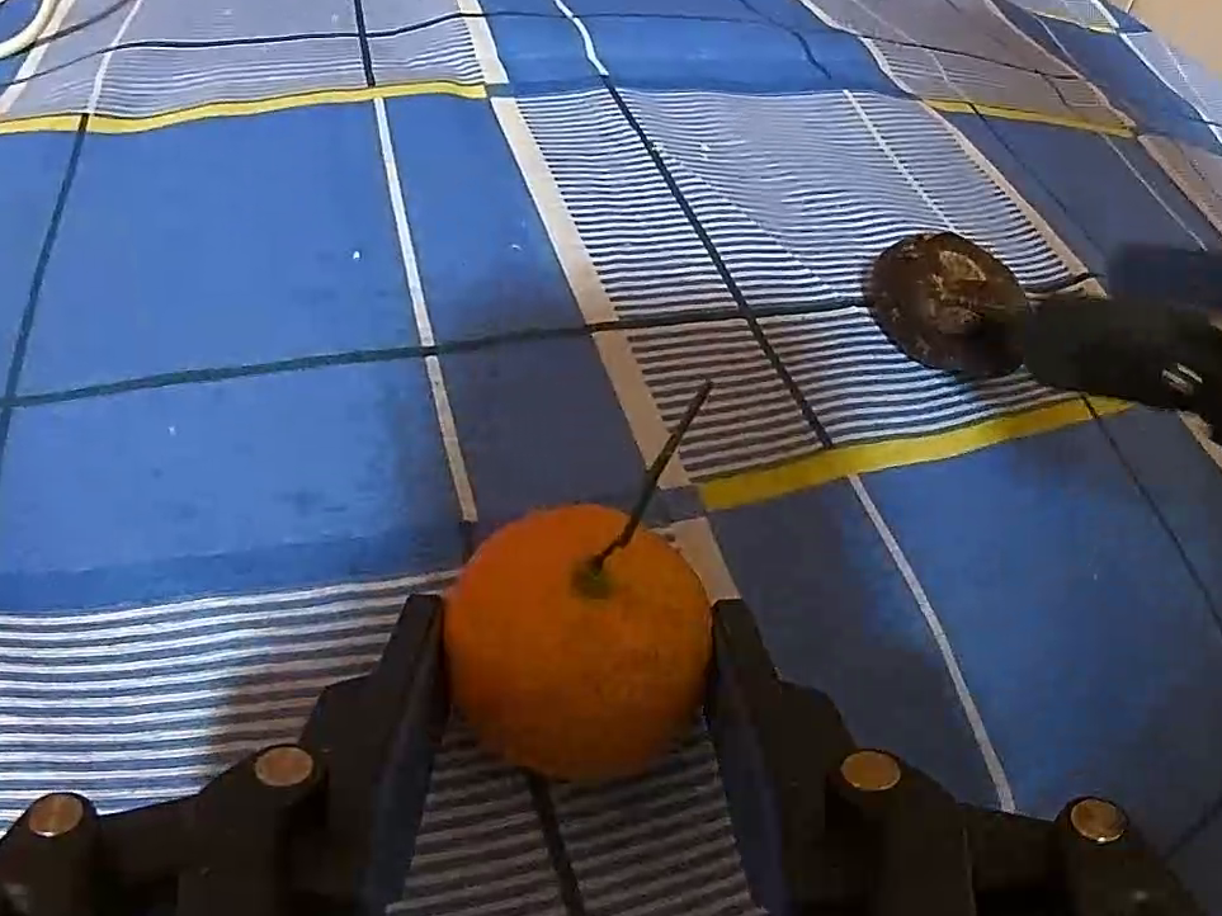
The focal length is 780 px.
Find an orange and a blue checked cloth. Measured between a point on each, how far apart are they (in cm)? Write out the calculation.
Orange: pixel (574, 674), depth ≈ 9.5 cm
Blue checked cloth: pixel (225, 242), depth ≈ 17.4 cm
Gap across the image ≈ 11.3 cm
Depth gap = 17.4 − 9.5 = 7.9 cm
Distance = √(gap across the image² + depth gap²) = √(11.3² + 7.9²) = 13.8 cm
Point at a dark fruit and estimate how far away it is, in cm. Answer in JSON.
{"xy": [942, 300], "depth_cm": 17.0}
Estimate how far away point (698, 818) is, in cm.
10.8
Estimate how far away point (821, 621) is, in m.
0.134
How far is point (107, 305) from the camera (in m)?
0.156
